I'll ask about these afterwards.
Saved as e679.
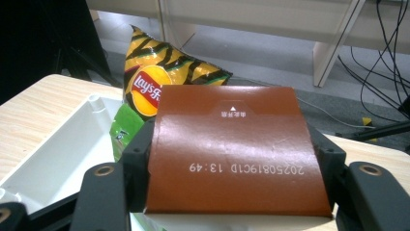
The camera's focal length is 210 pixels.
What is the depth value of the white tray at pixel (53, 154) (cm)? 29.1 centimetres
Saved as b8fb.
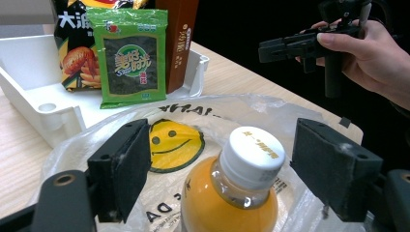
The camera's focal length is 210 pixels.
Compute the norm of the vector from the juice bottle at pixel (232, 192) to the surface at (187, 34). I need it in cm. 32.9 centimetres
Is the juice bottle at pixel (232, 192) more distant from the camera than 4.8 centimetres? Yes
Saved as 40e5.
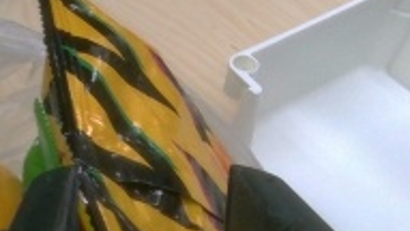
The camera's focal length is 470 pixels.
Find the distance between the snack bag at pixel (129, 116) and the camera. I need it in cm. 13.7 centimetres
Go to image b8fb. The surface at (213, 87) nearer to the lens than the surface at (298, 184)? No
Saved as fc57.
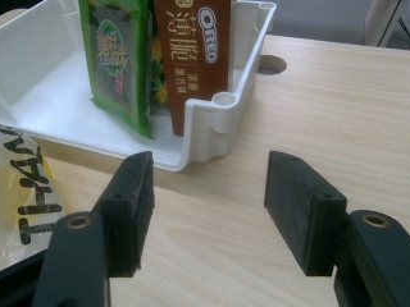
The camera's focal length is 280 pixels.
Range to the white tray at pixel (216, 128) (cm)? 20.9 centimetres
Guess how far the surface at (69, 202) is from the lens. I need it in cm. 23.9 centimetres
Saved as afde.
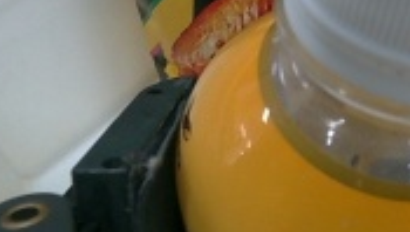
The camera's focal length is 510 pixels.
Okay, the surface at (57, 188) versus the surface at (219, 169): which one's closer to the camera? The surface at (219, 169)
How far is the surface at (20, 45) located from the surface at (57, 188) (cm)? 6.3 centimetres
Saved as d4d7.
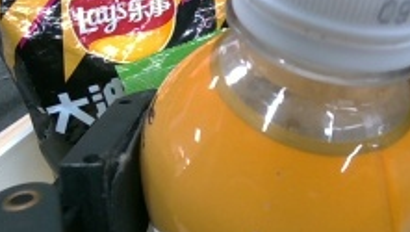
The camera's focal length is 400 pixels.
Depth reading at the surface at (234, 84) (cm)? 6.9 centimetres
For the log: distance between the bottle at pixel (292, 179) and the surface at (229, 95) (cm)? 1.7 centimetres
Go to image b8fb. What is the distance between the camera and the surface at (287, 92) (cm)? 56.9 centimetres
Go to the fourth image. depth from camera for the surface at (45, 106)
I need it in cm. 32.6 centimetres
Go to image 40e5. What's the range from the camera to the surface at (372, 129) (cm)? 40.1 centimetres
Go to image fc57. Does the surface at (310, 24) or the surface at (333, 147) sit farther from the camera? The surface at (310, 24)
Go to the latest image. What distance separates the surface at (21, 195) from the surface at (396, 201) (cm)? 6.2 centimetres
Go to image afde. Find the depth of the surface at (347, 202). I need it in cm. 6.3 centimetres
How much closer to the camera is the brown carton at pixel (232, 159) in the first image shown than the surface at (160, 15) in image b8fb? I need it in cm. 26.3 centimetres
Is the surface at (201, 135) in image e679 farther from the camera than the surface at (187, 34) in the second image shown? No
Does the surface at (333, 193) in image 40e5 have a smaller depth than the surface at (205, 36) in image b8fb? Yes
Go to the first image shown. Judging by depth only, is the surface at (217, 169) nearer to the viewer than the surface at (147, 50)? Yes
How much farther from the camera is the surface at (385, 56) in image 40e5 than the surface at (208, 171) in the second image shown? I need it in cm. 31.3 centimetres
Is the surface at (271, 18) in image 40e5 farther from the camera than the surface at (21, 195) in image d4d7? Yes
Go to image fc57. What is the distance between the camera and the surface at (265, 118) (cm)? 30.3 centimetres
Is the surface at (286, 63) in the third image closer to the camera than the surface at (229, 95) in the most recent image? No
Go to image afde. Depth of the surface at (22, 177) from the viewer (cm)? 22.5 centimetres
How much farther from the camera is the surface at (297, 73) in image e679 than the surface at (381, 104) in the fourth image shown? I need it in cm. 134.4 centimetres
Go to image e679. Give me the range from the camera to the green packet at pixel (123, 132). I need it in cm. 22.3 centimetres
